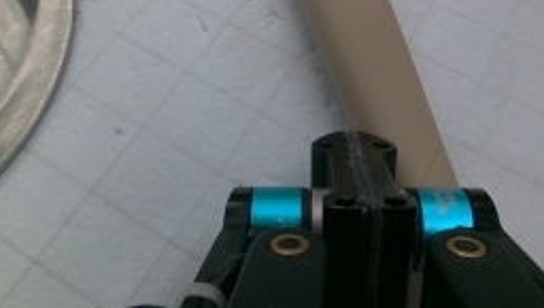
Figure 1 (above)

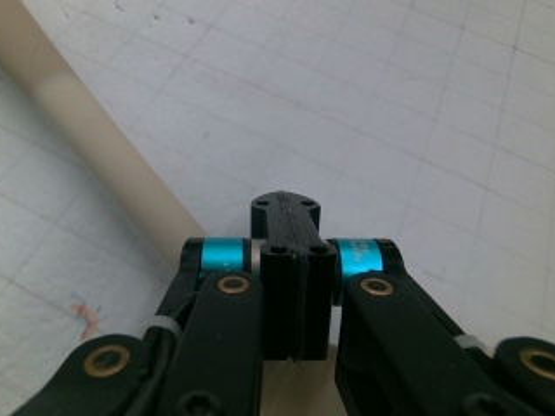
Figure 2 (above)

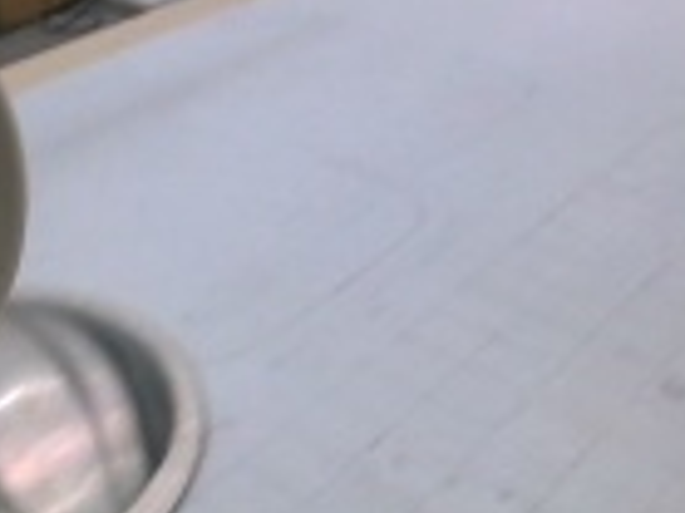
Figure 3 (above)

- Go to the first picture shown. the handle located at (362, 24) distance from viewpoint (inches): 4.0
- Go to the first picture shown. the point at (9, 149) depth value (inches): 4.7
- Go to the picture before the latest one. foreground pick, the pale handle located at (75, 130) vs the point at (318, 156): pale handle located at (75, 130)
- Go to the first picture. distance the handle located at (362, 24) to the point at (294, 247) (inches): 2.2
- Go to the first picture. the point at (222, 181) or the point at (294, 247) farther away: point at (222, 181)
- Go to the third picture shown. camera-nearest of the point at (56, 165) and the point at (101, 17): point at (56, 165)
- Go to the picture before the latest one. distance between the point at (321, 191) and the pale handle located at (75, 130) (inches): 3.2
